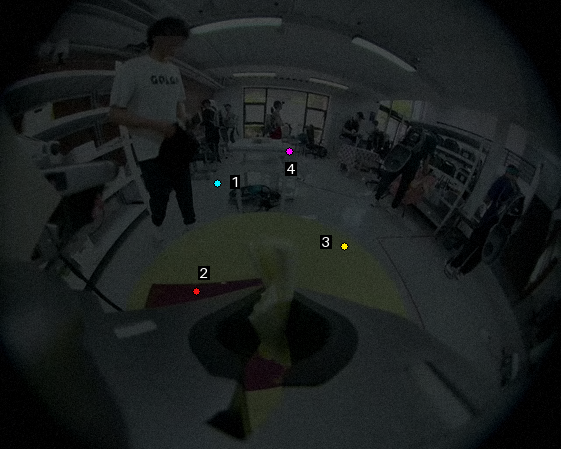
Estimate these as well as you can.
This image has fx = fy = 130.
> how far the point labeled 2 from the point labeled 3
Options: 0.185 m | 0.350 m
0.350 m
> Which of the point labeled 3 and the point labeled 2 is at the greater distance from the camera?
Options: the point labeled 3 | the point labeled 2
the point labeled 3
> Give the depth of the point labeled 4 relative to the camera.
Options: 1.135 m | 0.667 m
1.135 m
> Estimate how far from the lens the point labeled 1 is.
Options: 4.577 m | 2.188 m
2.188 m
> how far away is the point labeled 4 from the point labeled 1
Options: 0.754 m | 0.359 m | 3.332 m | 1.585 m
1.585 m
